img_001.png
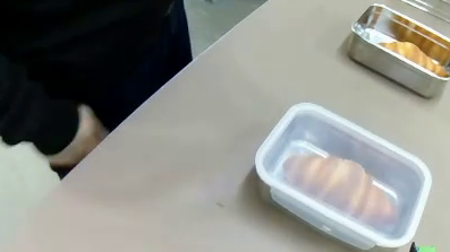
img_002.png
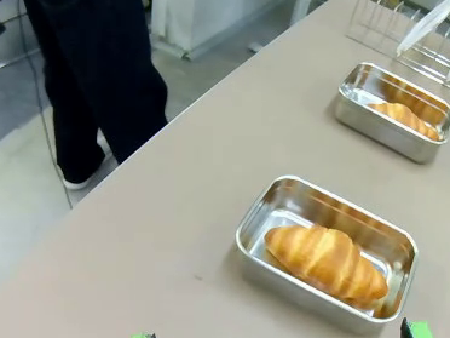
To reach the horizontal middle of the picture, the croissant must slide left.
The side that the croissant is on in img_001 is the right.
